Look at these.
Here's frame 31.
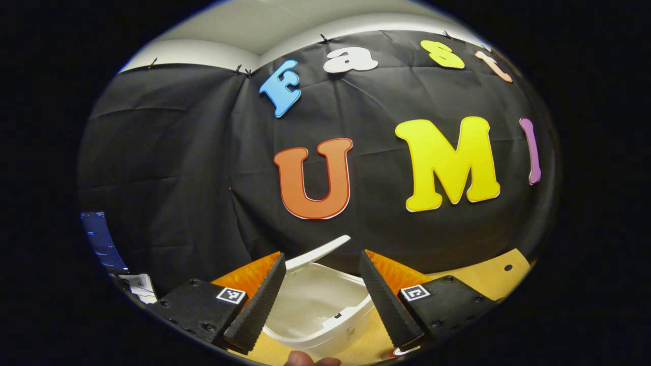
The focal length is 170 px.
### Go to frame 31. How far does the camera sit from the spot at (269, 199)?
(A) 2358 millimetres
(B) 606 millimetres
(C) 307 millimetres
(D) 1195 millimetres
B

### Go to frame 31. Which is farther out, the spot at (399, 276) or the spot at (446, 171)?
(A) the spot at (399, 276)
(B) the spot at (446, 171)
B

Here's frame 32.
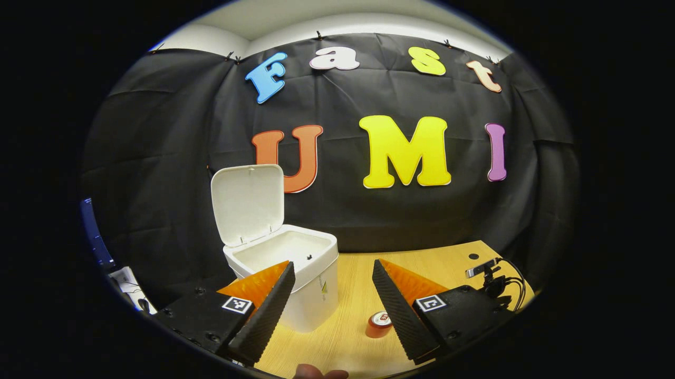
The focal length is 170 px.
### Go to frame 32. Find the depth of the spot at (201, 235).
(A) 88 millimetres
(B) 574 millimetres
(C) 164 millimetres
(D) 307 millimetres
B

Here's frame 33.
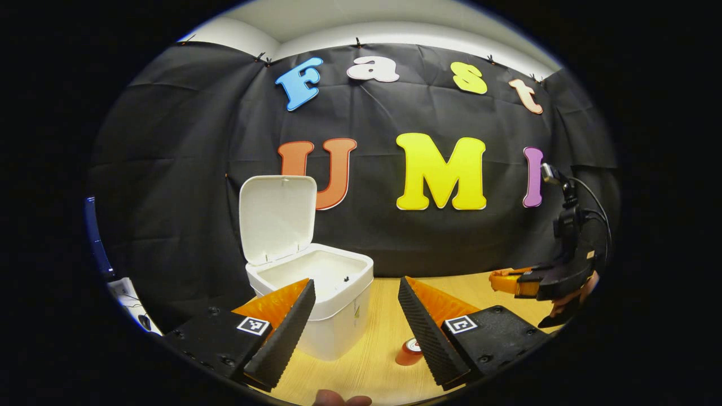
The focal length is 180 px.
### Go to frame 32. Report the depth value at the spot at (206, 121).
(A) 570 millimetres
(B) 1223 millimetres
A

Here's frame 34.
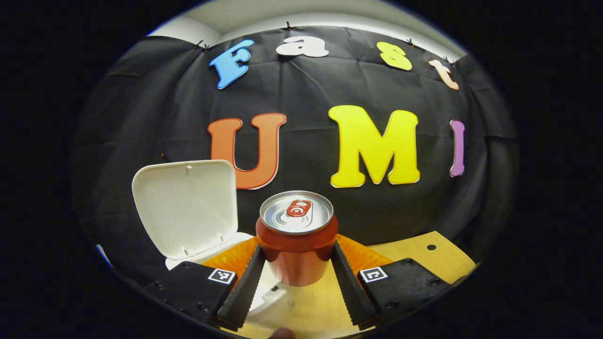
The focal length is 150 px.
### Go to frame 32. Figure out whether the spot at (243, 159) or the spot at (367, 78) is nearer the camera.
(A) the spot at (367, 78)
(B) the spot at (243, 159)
A

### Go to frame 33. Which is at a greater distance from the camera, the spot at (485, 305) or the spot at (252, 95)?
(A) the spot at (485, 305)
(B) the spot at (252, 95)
B

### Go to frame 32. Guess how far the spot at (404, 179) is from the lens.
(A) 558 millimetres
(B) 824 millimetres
A

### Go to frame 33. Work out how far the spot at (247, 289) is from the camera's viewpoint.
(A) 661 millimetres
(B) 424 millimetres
A

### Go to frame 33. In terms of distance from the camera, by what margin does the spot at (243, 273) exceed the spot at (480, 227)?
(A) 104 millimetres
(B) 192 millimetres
A

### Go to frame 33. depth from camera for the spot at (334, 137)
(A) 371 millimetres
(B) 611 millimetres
B

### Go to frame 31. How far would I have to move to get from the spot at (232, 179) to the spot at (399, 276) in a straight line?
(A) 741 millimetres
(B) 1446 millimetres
A

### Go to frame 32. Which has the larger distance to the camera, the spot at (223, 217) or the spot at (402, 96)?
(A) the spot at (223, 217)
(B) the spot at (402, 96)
B

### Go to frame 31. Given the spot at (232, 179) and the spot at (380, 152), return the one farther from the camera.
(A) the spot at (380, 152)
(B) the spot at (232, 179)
B

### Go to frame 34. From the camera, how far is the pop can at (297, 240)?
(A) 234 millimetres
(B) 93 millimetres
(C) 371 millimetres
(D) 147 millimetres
B

